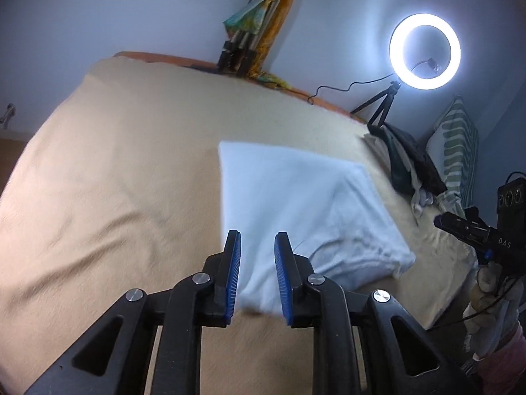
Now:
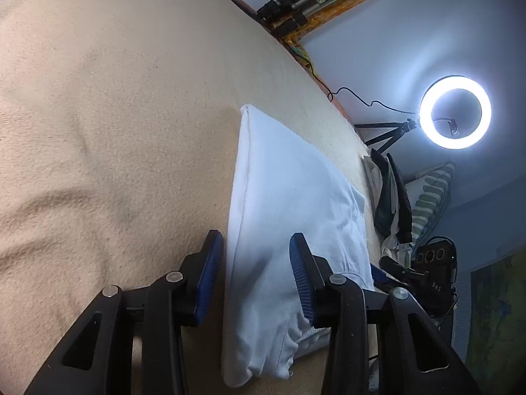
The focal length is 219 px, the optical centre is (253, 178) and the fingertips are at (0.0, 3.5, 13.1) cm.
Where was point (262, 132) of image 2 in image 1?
[234, 159]
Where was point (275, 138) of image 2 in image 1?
[248, 158]
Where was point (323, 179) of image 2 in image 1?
[309, 172]
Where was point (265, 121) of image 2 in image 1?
[237, 149]
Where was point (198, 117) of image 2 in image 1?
[190, 161]
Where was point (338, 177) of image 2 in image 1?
[327, 164]
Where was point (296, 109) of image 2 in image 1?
[272, 126]
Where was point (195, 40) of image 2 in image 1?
[175, 113]
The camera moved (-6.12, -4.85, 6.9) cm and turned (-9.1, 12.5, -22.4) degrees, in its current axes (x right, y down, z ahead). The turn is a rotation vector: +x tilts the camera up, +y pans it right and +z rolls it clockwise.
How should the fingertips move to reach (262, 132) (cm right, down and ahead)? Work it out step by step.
In image 1: (234, 159)
Lens distortion: small
With the camera's turn undone = (234, 159) rotated by (9.1, -12.5, 22.4) degrees = (201, 106)
Disparity in x = 201 - 262 = -61 px
Pixels from centre = 201 - 253 = -52 px
Depth = (focal length * move right - pixels from centre * move ahead) / disparity = (219 * (-6.12) - (-52) * 6.9) / (-61) = (-1340.28 - (-358.8)) / (-61) = -981.48 / (-61) = 16.1 cm
Right of the camera = (x - centre x) * depth / focal length = (262 - 253) * 16.1 / 219 = 0.7 cm
Down from the camera = (y - centre y) * depth / focal length = (132 - 178) * 16.1 / 219 = -3.4 cm
Offset = (right, down, depth) - fingertips = (0.7, -3.4, 16.1) - (0.0, 3.5, 13.1) = (0.7, -6.9, 3.0) cm
Between the fingers? no
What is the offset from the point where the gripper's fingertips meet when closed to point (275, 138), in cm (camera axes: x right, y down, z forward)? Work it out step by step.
In image 1: (248, 158)
Lens distortion: small
With the camera's turn undone = (248, 158) rotated by (9.1, -12.5, 22.4) degrees = (215, 112)
Disparity in x = 215 - 275 = -60 px
Pixels from centre = 215 - 253 = -38 px
Depth = (focal length * move right - pixels from centre * move ahead) / disparity = (219 * (-6.12) - (-38) * 6.9) / (-60) = (-1340.28 - (-262.2)) / (-60) = -1078.08 / (-60) = 18.0 cm
Right of the camera = (x - centre x) * depth / focal length = (275 - 253) * 18.0 / 219 = 1.8 cm
Down from the camera = (y - centre y) * depth / focal length = (138 - 178) * 18.0 / 219 = -3.3 cm
Offset = (right, down, depth) - fingertips = (1.8, -3.3, 18.0) - (0.0, 3.5, 13.1) = (1.8, -6.8, 4.9) cm
Between the fingers? no
